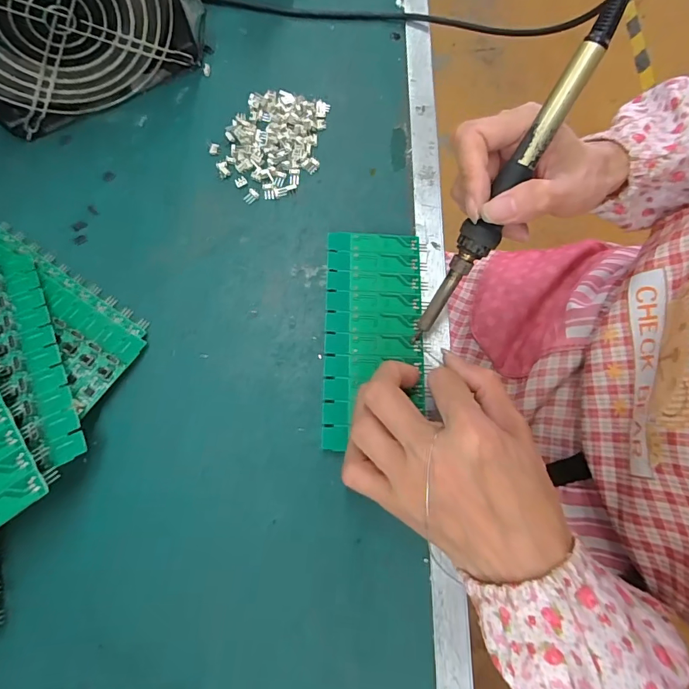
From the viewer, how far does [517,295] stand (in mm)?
430

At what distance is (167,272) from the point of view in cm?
28.6

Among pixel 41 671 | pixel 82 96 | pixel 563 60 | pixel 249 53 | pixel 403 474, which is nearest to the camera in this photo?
pixel 403 474

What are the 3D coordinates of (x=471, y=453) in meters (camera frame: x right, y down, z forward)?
(0.058, 0.048, 0.200)

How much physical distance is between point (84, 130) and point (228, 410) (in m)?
0.241

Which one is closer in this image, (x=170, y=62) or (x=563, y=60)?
(x=170, y=62)

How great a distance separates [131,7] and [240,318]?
0.708ft

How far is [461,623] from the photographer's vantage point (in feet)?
0.820

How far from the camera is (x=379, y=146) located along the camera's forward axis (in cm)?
30.9

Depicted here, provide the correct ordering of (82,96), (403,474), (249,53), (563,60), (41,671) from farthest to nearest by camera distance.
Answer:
(563,60) > (249,53) > (82,96) > (41,671) > (403,474)

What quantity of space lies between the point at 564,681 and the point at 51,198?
0.408 metres

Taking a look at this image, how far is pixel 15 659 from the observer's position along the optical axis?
0.801 feet

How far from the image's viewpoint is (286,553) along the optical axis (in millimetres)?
258

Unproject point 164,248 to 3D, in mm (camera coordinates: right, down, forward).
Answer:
(-126, -68, 290)

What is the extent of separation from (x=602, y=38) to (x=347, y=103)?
181 millimetres

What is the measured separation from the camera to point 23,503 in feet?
0.701

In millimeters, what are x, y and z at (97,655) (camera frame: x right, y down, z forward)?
(-130, 161, 247)

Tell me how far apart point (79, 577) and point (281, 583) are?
0.112 m

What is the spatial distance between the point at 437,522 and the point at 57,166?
1.134ft

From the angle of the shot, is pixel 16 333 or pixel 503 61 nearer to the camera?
pixel 16 333

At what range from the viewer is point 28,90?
0.880 feet

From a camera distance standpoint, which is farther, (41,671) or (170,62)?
(170,62)

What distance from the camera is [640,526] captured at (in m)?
0.281
